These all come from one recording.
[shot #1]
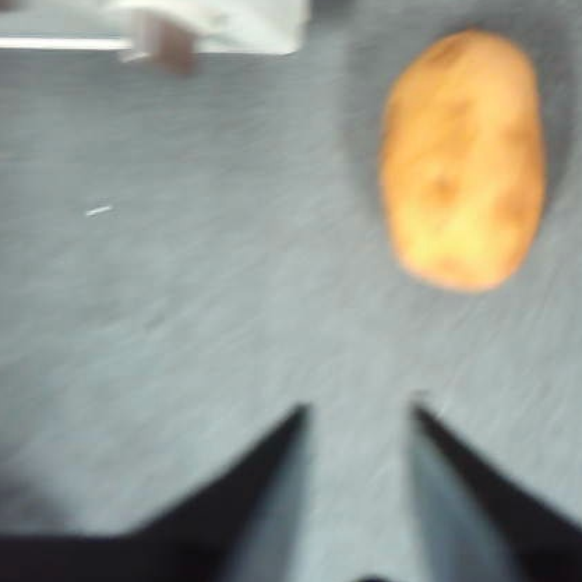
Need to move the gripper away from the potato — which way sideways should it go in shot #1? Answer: left
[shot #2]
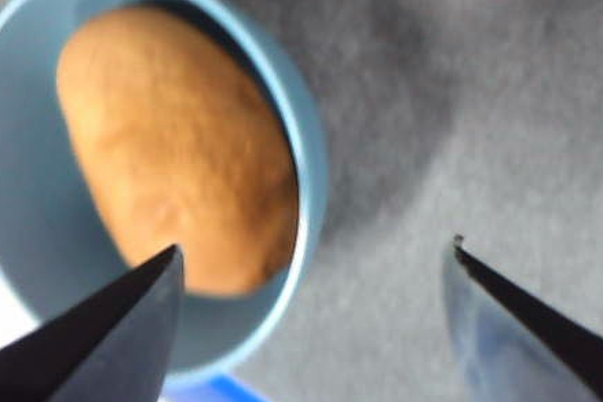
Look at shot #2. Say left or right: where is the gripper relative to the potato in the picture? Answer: right
